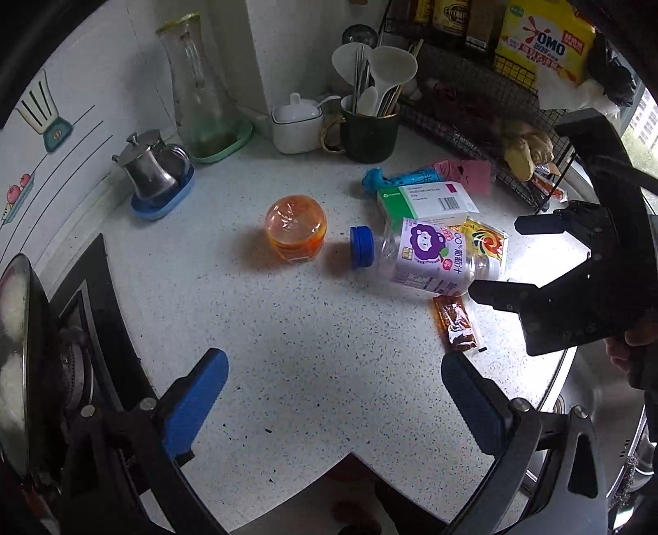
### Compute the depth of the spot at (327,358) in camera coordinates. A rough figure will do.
The range from the camera to the spot at (327,358) is 0.23 m.

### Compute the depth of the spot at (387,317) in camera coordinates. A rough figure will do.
The range from the camera to the spot at (387,317) is 0.24 m.

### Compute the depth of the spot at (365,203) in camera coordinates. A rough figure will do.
The range from the camera to the spot at (365,203) is 0.31 m.

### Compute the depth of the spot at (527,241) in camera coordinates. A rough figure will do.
The range from the camera to the spot at (527,241) is 0.28 m.

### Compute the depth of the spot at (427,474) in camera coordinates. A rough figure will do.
The range from the camera to the spot at (427,474) is 0.17 m.

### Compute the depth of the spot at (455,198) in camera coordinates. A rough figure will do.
The range from the camera to the spot at (455,198) is 0.28 m.

